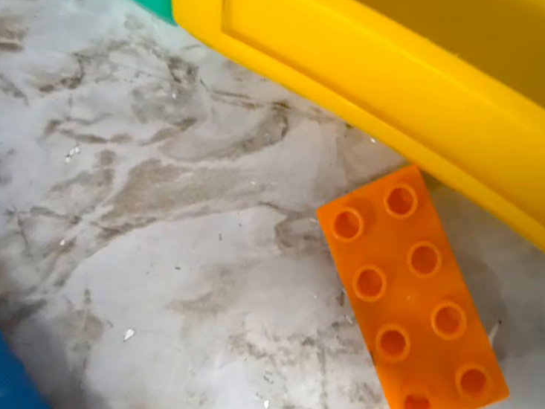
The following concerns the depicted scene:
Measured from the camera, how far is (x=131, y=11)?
17.2 centimetres

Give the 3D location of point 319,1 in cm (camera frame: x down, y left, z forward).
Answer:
(-4.1, -1.1, 10.5)

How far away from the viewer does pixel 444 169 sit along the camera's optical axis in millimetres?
111

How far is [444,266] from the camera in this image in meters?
0.135

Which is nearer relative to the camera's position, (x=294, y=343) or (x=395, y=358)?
(x=395, y=358)

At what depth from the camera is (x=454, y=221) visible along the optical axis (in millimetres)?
142

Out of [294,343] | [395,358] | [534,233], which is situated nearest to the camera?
[534,233]

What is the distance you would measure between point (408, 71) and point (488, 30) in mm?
53

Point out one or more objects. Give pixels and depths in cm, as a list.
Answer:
- lone orange brick (411, 300): 13.8 cm

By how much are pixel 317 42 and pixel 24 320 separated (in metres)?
0.134

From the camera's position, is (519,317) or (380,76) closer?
(380,76)

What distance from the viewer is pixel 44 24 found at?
7.13 inches

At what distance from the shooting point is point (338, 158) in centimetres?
15.2

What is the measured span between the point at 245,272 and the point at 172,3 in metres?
0.076

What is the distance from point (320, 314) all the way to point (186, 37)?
9.4cm

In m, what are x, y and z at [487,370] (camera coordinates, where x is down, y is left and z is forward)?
(0.040, -0.057, 0.127)

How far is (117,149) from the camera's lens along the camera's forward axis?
0.172 metres

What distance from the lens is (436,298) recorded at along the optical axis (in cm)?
13.6
